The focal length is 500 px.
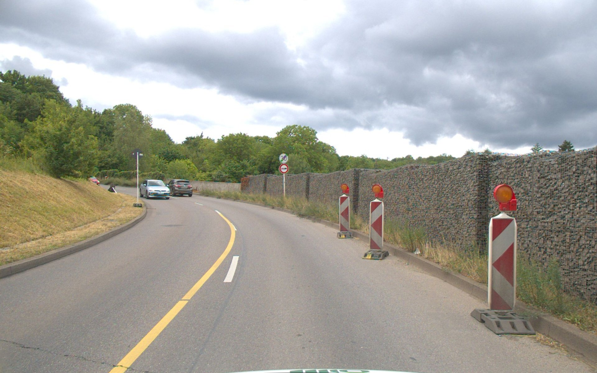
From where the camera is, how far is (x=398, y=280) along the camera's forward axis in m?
8.37

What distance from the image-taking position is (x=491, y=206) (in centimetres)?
971

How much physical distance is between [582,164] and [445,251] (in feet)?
12.1

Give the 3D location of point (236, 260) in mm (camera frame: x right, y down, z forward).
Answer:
(-1377, 1512, 10352)

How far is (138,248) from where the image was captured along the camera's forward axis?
1250 cm

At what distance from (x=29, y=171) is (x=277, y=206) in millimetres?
14015

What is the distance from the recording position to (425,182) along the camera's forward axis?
1265cm

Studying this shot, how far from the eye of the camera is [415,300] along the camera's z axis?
6958mm

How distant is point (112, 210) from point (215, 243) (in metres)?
13.3

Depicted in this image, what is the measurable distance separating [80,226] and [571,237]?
48.3ft

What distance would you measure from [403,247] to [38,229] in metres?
9.57

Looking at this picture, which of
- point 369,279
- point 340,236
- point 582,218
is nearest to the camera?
point 582,218

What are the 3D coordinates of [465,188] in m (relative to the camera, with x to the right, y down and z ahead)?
(3.35, 0.10, 10.39)

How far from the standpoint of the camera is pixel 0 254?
10.0 m

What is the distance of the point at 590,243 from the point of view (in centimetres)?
636

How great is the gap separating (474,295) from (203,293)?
387cm

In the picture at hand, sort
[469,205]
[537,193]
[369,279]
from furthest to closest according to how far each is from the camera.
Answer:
[469,205] → [369,279] → [537,193]

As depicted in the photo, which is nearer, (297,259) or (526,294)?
(526,294)

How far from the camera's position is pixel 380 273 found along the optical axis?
29.8 ft

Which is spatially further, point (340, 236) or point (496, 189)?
point (340, 236)

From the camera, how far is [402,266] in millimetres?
9750

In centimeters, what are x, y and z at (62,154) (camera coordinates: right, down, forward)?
(-1155, -133, 2404)

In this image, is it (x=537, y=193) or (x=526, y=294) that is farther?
(x=537, y=193)
